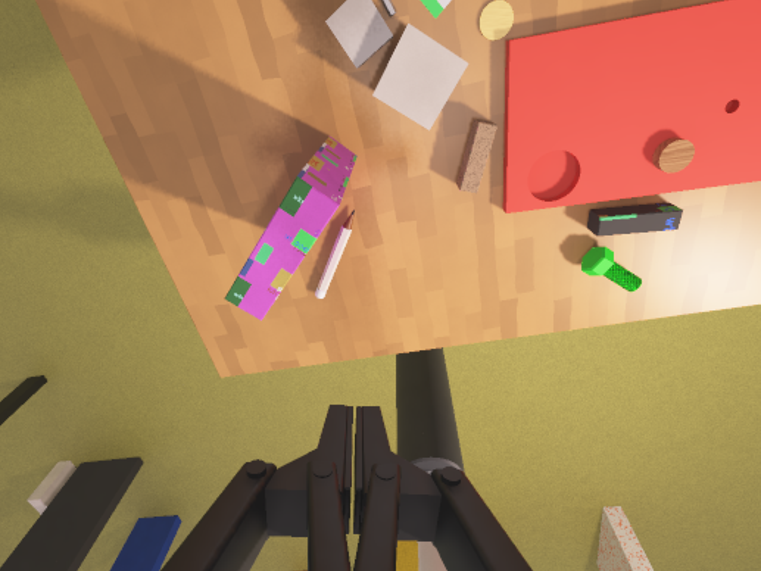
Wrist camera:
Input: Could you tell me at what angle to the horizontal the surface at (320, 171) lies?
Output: 90°.
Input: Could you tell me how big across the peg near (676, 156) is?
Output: 25 mm.
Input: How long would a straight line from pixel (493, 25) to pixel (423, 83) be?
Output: 78 mm.
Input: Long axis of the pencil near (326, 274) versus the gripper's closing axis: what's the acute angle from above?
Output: 70°.
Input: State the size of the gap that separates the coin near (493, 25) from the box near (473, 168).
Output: 54 mm.
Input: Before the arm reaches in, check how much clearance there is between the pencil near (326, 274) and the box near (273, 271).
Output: 23 mm.
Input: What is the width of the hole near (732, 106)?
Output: 10 mm.
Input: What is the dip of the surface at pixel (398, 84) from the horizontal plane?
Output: 0°.
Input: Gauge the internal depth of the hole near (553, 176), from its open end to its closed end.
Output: 10 mm.
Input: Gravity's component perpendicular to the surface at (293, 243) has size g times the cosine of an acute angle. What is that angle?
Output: 0°.
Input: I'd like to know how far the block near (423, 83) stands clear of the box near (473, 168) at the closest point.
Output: 34 mm.
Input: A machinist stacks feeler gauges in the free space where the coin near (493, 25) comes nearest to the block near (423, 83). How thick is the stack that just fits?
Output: 23 mm.
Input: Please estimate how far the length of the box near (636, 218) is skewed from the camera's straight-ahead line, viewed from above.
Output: 82°.
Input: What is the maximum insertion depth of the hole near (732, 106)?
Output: 8 mm.
